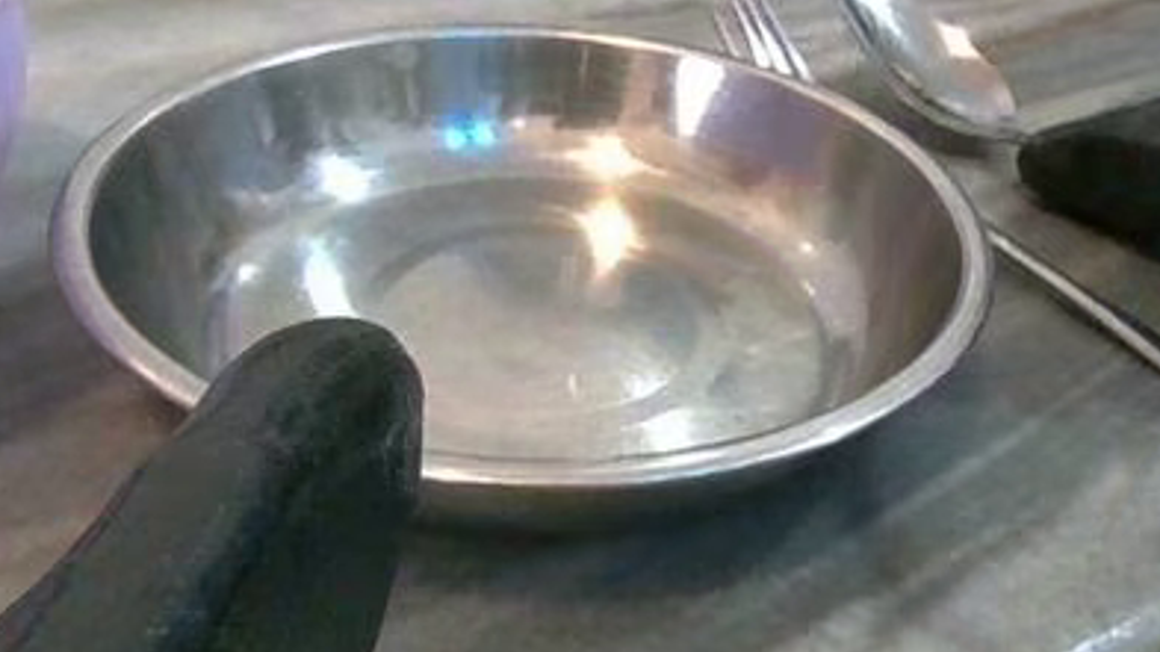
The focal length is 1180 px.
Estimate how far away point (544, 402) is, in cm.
21.8
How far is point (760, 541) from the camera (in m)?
0.20
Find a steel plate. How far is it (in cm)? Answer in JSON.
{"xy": [538, 255], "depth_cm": 25.2}
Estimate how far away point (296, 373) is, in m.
0.09
